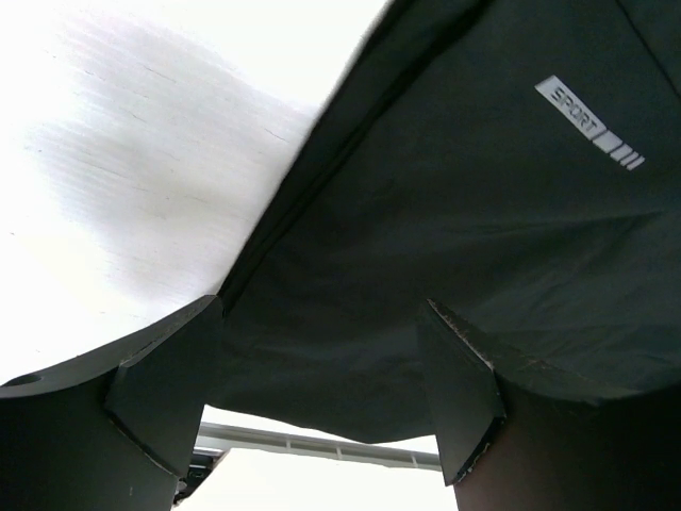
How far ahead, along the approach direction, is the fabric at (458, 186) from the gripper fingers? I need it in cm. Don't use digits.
seven centimetres
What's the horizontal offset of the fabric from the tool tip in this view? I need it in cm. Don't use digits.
right by six centimetres
